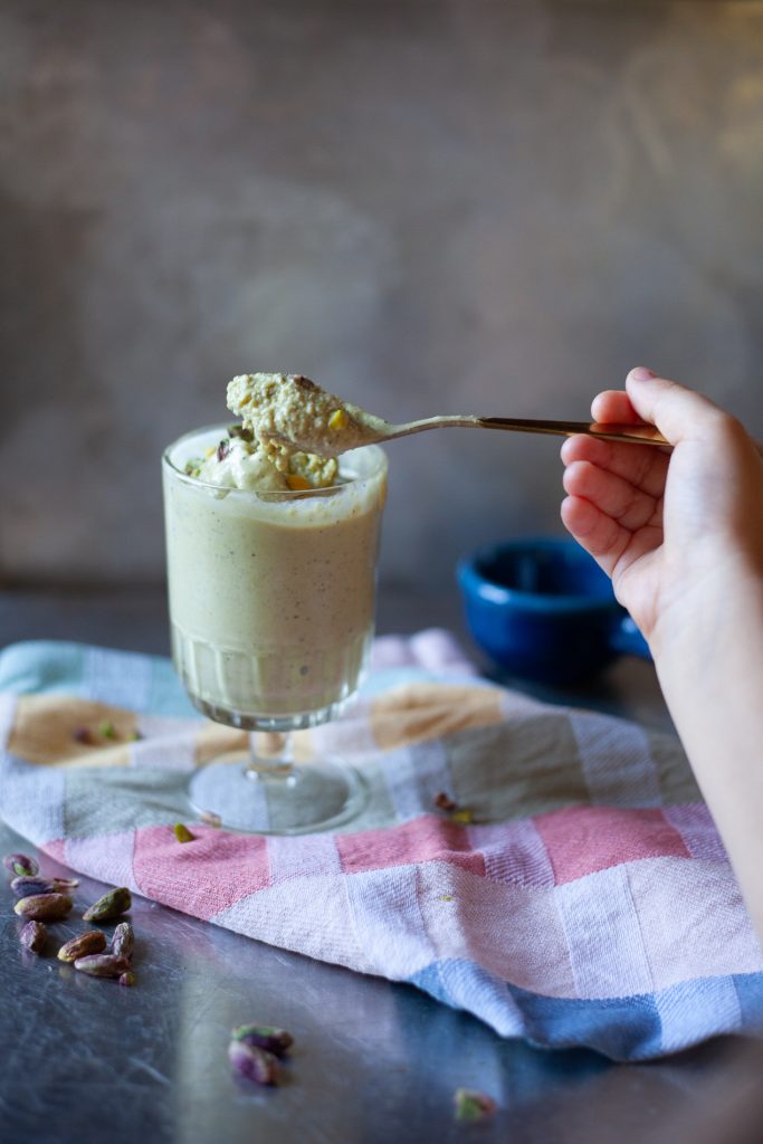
Input: The glass base: more than 1600 mm from the lens or not?
Output: no
Input: distance from camera to the stemmed glass dessert cup?
Output: 647 mm
Input: Nearer to camera: the blue ceramic bowl, or the metal spoon?
Output: the metal spoon
Input: Find the distance between the spot at pixel <139, 339> and the camera.
Output: 845 mm
Input: Distance of the glass rim from the lens?
Output: 627 mm
